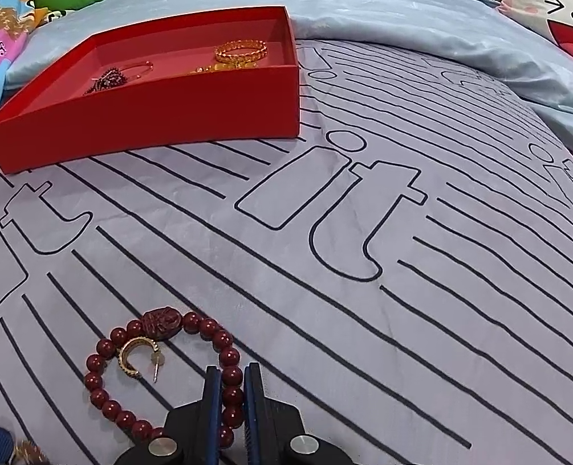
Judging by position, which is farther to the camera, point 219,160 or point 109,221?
point 219,160

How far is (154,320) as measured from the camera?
132 millimetres

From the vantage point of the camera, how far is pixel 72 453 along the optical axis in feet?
0.310

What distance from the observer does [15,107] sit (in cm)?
22.8

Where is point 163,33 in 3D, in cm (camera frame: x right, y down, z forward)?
(-13.5, -24.8, 36.0)

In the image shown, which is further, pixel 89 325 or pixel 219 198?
pixel 219 198

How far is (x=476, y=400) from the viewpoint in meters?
0.111

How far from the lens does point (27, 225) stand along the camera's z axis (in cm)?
17.9

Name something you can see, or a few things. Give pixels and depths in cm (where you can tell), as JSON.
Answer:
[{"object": "gold hoop earring", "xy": [137, 356]}, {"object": "dark red bead bracelet", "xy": [130, 419]}, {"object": "blue blanket", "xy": [403, 12], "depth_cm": 44.1}]

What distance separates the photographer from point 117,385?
116 millimetres

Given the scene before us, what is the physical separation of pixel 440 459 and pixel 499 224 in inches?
5.15

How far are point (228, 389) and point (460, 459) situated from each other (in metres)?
0.091

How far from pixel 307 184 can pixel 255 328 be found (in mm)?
89

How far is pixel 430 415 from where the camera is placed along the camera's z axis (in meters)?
0.109

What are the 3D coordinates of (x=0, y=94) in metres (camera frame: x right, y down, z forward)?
(-0.399, -0.229, 0.365)

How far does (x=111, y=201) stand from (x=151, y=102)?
0.066m

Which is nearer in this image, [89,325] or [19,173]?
[89,325]

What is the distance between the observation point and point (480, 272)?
152 millimetres
